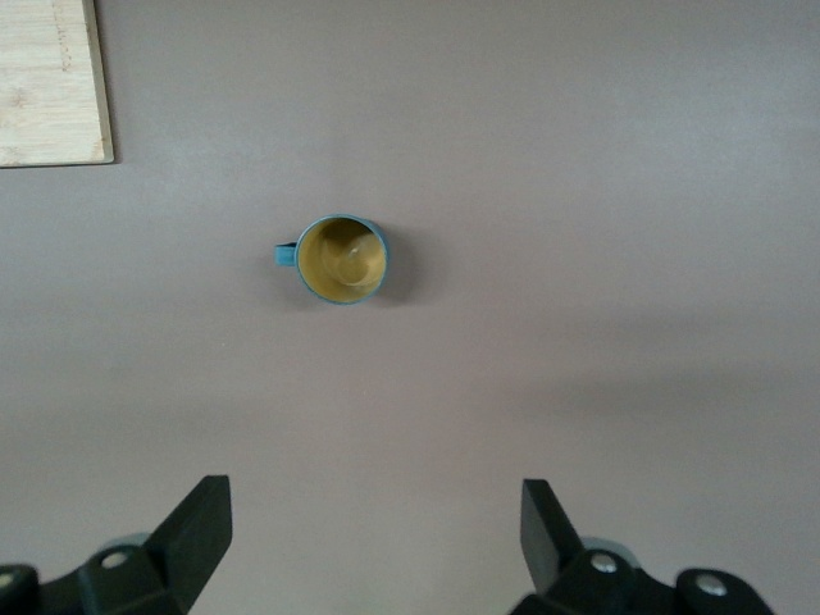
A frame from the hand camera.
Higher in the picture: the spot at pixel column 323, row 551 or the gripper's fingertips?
The gripper's fingertips.
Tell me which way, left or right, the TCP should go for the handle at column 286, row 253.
Left.
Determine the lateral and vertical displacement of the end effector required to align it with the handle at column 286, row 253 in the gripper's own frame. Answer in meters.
0.104 m to the left; 0.077 m up.
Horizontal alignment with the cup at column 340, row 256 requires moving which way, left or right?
Left.
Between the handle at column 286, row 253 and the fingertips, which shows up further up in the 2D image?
The handle at column 286, row 253.
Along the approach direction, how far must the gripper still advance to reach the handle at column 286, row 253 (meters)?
0.309 m.
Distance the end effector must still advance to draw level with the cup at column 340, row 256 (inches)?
15.3 in.
